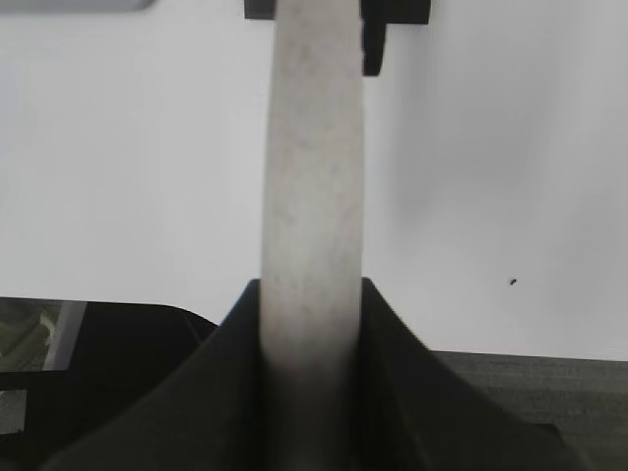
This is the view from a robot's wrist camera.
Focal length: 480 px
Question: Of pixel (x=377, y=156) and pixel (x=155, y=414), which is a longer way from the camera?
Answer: pixel (x=377, y=156)

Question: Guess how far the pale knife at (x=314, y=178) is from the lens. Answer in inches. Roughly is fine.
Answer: 3 inches

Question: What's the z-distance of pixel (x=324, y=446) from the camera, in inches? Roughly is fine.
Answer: 3 inches

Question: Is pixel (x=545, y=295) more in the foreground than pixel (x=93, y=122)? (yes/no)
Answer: no

